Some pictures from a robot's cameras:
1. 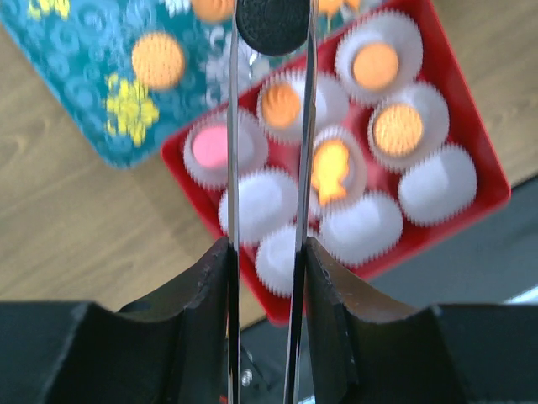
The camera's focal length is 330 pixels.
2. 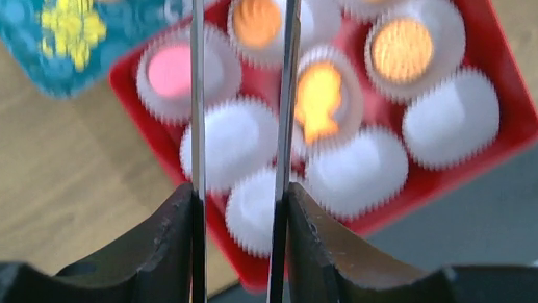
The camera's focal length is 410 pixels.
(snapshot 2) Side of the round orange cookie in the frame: right.
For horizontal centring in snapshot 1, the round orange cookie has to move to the left.
